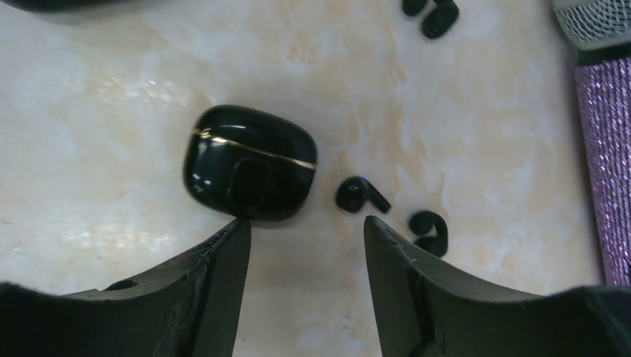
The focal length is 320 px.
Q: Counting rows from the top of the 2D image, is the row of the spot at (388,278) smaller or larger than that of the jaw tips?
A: larger
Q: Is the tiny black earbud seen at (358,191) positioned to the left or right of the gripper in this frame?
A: right
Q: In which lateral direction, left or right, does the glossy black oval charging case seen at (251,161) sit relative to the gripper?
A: left
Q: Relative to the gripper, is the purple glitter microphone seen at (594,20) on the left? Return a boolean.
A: false
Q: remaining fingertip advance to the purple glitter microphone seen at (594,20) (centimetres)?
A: 6.7 centimetres
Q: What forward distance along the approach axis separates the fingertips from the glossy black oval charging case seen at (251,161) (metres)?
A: 0.007 metres
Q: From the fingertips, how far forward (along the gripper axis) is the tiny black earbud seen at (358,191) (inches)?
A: 0.6 inches
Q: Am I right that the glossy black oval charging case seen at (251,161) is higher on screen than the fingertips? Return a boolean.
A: true
